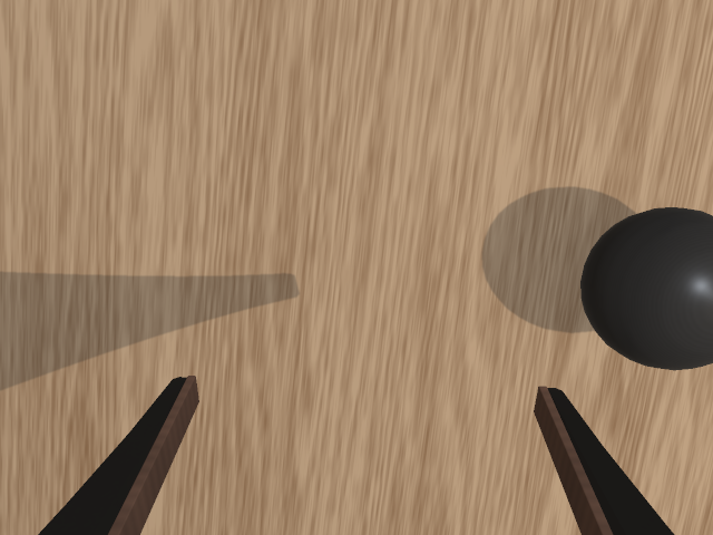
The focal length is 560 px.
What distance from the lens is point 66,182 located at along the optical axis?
15.6 centimetres

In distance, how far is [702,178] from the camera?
6.51 inches

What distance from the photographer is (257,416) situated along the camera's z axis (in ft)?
0.56

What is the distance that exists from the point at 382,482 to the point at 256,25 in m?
0.14

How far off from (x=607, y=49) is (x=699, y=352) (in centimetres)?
8.7

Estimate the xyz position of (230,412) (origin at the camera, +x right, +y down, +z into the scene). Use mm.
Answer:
(-38, 44, 169)

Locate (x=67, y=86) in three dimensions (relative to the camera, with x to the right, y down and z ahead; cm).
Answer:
(-7.9, -4.9, 15.1)

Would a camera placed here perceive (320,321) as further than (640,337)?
Yes

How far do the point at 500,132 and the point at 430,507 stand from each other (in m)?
0.12

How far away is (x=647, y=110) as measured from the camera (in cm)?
16.1

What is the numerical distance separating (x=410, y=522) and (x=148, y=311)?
0.10m

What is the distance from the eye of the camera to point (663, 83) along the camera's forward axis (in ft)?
0.53

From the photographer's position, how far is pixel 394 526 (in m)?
0.18

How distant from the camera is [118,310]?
16.2cm

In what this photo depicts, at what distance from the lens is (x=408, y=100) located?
6.18 inches

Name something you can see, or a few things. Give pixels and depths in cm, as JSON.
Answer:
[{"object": "ball", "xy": [654, 288], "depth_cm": 13.0}]

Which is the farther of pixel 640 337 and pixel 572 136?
pixel 572 136
